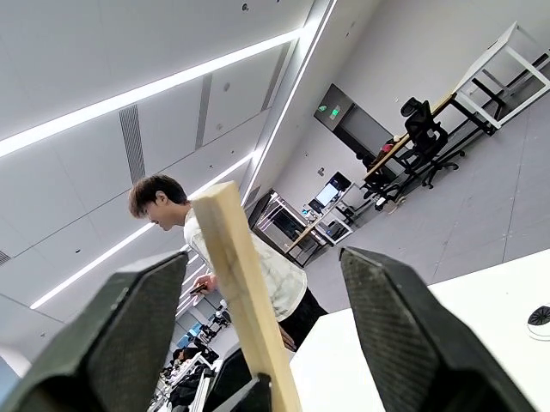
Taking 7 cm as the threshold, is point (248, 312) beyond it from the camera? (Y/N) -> Y.
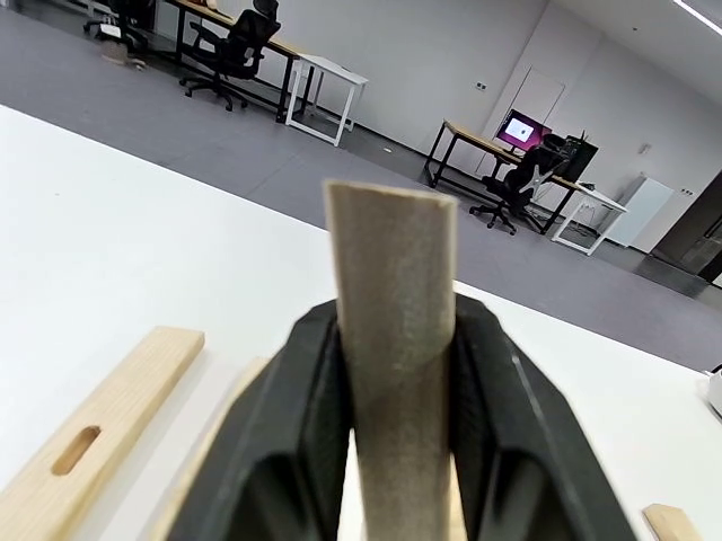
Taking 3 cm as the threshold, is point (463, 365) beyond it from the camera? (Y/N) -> Y.
